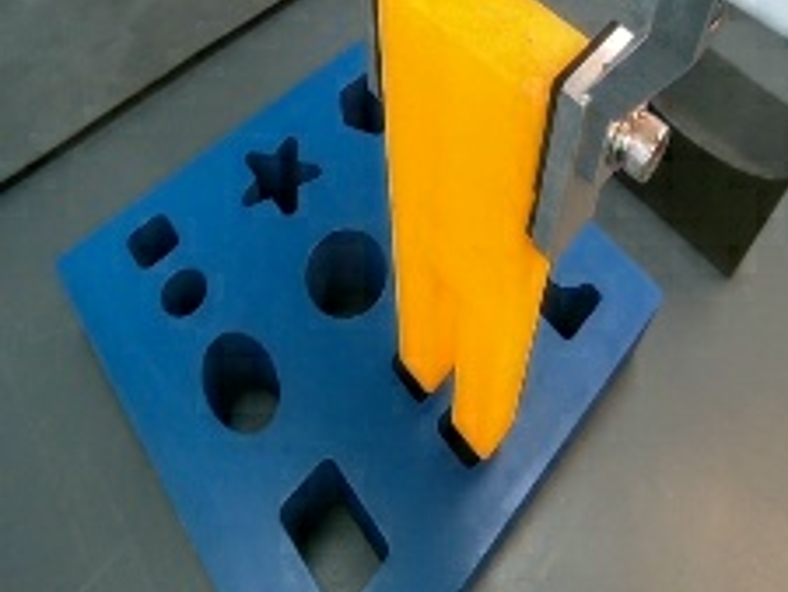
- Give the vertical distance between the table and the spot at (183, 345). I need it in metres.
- Its height is 0.049m.
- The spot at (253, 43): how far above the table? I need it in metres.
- It's 0.000m up.
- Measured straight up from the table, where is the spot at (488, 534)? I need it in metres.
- Its height is 0.048m.
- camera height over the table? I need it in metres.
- It's 0.284m up.
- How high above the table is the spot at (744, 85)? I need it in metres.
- Its height is 0.030m.
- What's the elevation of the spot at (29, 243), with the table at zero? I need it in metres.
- Its height is 0.000m.
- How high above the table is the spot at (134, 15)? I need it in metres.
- Its height is 0.034m.
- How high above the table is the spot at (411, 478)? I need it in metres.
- Its height is 0.048m.
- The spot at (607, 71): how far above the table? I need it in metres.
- Its height is 0.218m.
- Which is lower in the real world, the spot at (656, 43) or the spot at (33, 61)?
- It's the spot at (33, 61).
